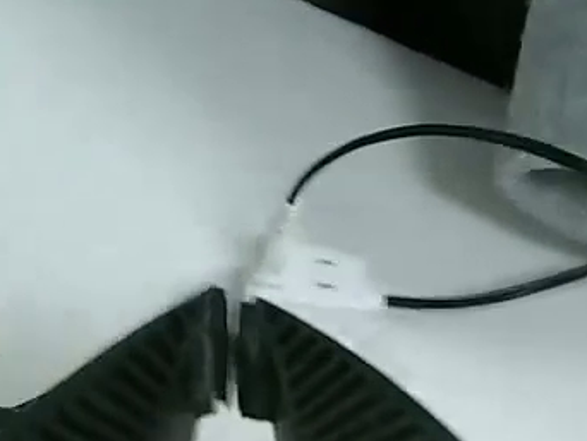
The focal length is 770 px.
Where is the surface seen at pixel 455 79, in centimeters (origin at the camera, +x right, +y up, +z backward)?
(8.7, 7.6, -41.7)

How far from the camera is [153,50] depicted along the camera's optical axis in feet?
1.316

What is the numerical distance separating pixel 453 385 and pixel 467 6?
0.813 ft

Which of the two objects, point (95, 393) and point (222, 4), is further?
point (222, 4)

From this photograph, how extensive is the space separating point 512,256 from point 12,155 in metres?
0.224

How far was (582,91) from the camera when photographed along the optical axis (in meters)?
0.293

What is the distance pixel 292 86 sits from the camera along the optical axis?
0.396m

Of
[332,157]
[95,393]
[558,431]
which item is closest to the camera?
[95,393]

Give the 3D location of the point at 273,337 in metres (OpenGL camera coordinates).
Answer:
(-0.003, -0.018, -0.117)

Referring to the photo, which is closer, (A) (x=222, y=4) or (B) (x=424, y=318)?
(B) (x=424, y=318)

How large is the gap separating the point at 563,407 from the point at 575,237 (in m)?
0.084

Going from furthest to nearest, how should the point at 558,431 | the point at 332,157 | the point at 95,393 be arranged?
1. the point at 332,157
2. the point at 558,431
3. the point at 95,393

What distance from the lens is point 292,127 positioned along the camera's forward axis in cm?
37.5

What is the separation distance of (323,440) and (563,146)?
243 mm

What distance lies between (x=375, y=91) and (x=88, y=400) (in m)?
0.325

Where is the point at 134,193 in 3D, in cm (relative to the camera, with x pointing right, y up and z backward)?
(-6.9, 1.2, -33.5)

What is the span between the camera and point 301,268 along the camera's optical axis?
314 millimetres

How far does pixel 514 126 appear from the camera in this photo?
1.065 ft

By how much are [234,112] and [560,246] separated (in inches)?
6.44

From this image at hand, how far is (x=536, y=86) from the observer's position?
1.022ft

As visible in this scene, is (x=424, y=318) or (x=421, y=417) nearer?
(x=421, y=417)

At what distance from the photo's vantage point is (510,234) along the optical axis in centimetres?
34.8

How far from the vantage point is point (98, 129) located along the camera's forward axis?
0.358 meters
